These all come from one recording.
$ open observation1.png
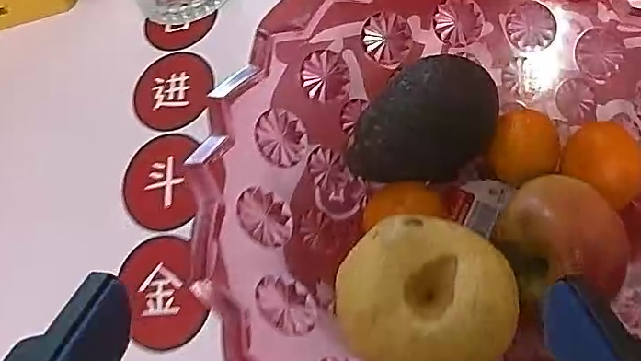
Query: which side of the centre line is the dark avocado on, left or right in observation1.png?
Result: right
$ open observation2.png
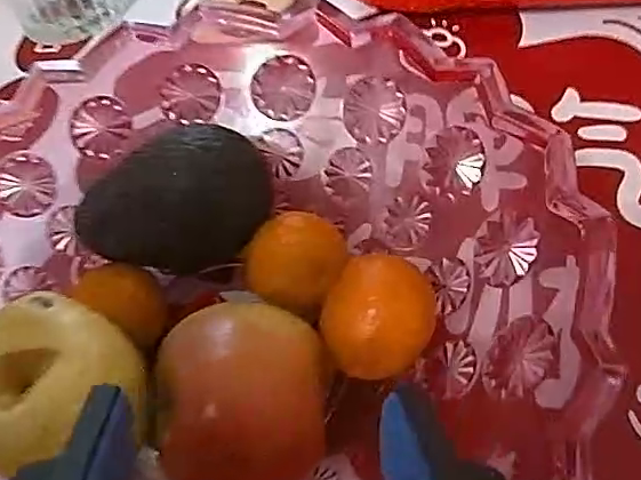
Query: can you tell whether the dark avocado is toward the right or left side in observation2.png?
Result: left
